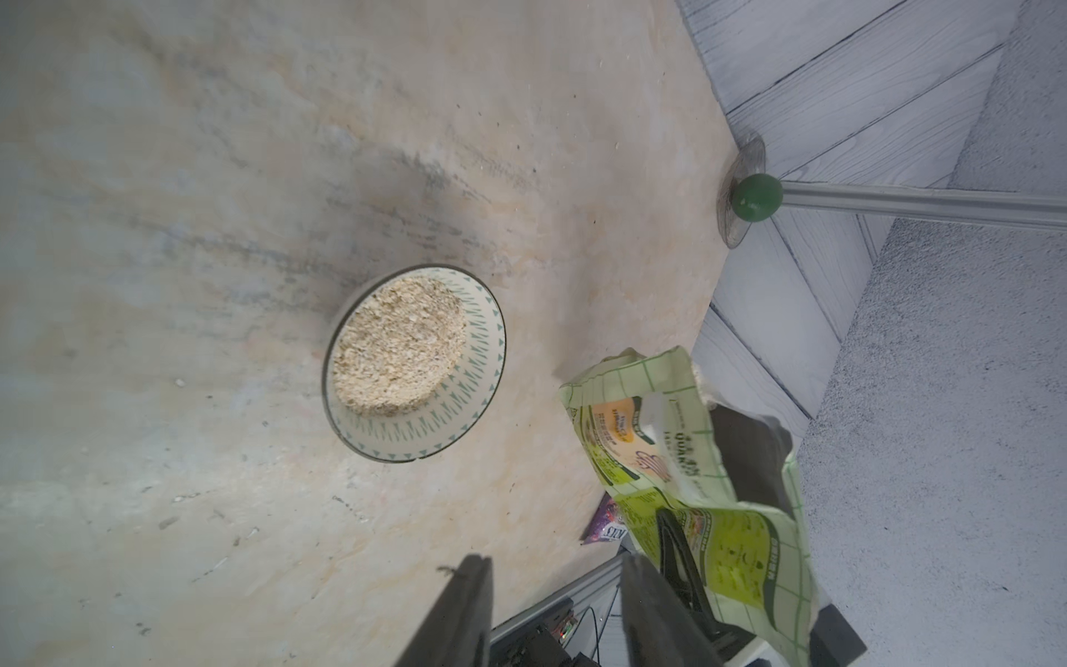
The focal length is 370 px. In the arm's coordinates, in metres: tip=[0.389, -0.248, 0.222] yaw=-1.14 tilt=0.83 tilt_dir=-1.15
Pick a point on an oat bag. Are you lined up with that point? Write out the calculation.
Oat bag: at (679, 452)
Spot straight below the gripper: (289, 332)
Offset right in the image ≈ 0.128 m
Offset up in the image ≈ -0.059 m
Image right, in the arm's axes = (cos(yaw), sin(yaw)) = (cos(-1.14), sin(-1.14)) = (0.418, -0.909)
Image up, in the arm's axes = (-sin(yaw), cos(yaw)) = (0.909, 0.418)
Move = offset right * image right + offset up * image up = 0.128 * (0.418, -0.909) + (-0.059) * (0.909, 0.418) = (0.000, -0.141) m
Target = tip + move = (0.389, -0.248) + (0.000, -0.141) = (0.389, -0.389) m
Length of the move = sqrt(0.000^2 + (-0.141)^2) = 0.141 m
Lined up (within 0.02 m)? 0.141 >= 0.02, so no
